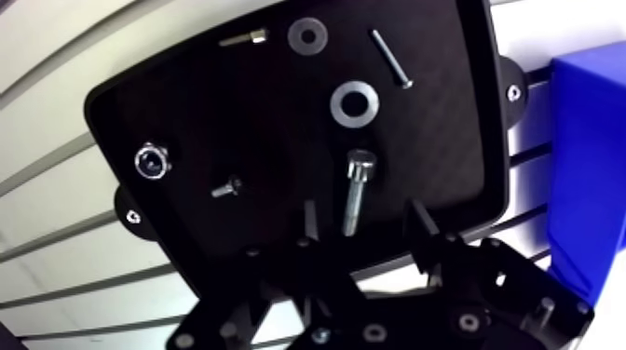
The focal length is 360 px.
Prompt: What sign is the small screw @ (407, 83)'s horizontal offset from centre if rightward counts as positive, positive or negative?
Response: positive

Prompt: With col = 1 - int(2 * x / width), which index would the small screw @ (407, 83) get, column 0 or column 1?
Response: column 0

